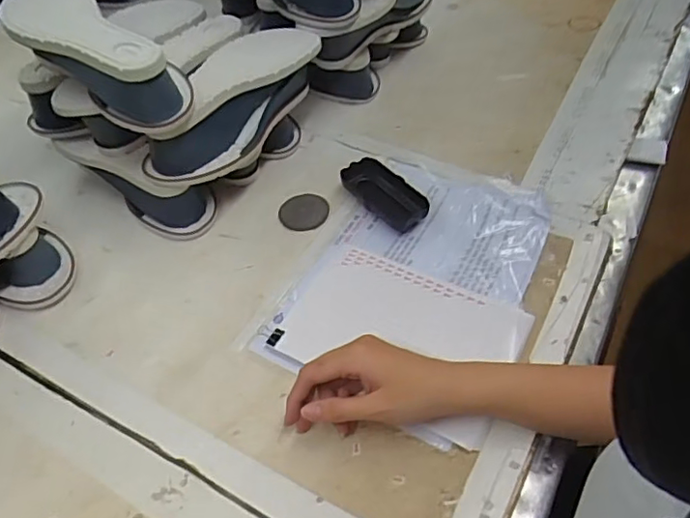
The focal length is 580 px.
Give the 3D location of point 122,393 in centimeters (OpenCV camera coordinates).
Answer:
(-20.3, 12.3, 53.2)

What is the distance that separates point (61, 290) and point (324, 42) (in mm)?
406

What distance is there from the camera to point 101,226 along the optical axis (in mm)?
671

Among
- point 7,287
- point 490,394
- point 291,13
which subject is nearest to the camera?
point 490,394

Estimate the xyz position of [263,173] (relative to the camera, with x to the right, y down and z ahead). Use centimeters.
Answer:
(-10.0, -10.5, 71.4)

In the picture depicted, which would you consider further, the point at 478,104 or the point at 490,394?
the point at 478,104

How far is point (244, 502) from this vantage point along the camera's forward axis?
468 millimetres

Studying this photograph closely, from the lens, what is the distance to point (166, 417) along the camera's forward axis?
517mm

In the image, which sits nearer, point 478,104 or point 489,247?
point 489,247

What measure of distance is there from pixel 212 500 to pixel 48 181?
0.469 m

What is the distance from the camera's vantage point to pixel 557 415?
474 millimetres

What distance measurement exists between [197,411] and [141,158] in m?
0.302

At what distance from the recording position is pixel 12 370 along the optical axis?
0.555m

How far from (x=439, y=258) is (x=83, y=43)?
1.326ft

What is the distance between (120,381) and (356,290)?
0.786ft

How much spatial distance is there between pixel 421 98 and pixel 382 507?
541 millimetres

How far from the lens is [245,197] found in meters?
0.686

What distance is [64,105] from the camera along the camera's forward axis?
60.3cm

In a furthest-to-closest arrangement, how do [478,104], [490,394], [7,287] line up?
[478,104] > [7,287] > [490,394]

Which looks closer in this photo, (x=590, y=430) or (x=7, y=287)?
(x=590, y=430)

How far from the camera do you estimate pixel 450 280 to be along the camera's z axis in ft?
1.964

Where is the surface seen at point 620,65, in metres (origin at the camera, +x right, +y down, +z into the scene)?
(0.392, -0.275, 0.829)

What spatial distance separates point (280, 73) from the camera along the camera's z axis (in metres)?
0.629
